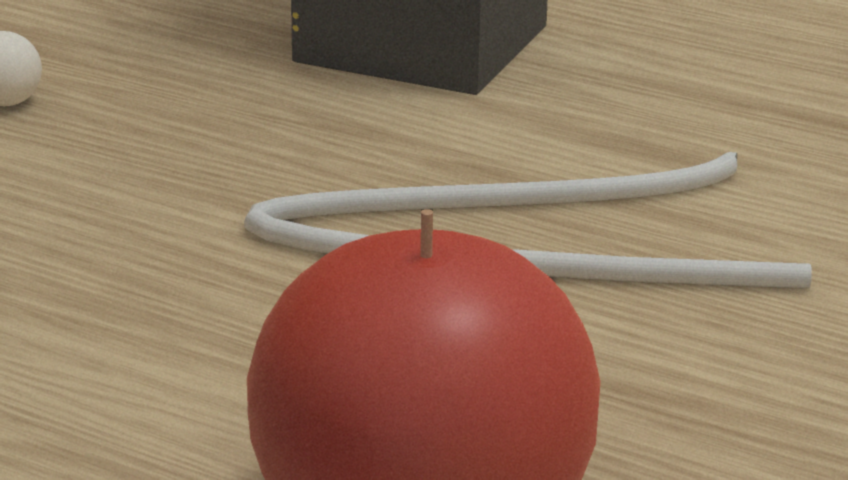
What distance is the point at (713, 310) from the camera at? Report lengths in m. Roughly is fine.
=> 0.52 m
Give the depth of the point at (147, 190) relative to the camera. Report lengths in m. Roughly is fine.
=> 0.58 m
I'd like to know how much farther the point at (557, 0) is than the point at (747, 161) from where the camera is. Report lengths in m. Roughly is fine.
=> 0.13 m
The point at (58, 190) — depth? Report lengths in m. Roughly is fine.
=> 0.58 m
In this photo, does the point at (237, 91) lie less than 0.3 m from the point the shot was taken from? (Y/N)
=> N
